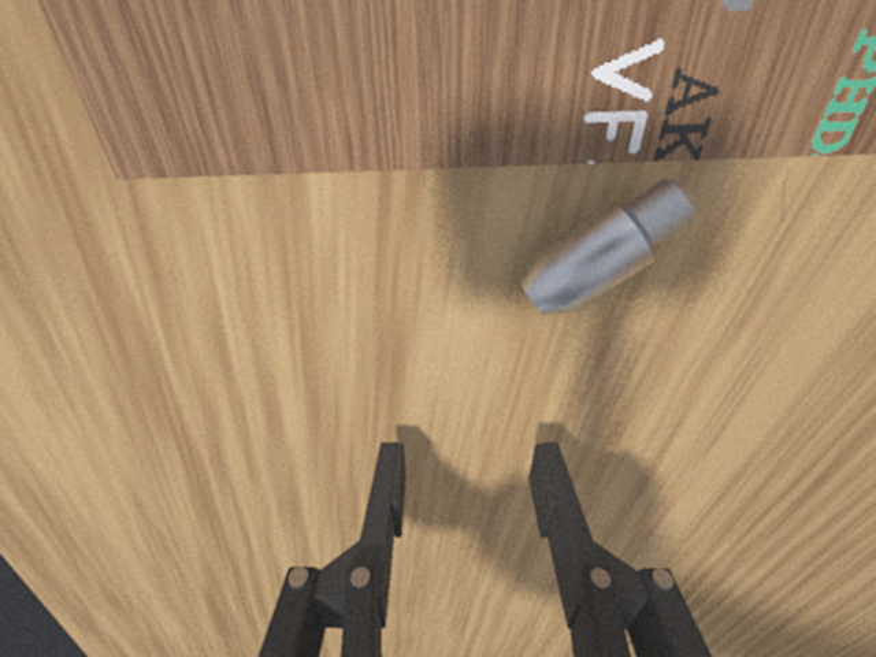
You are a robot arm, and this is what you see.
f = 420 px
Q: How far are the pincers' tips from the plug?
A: 3.3 in
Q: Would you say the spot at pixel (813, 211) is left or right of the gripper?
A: Right
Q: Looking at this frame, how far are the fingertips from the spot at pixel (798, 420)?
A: 5.1 in
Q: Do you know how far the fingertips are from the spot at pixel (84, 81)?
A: 5.6 in
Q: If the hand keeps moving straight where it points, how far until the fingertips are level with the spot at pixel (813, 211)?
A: 0.8 in
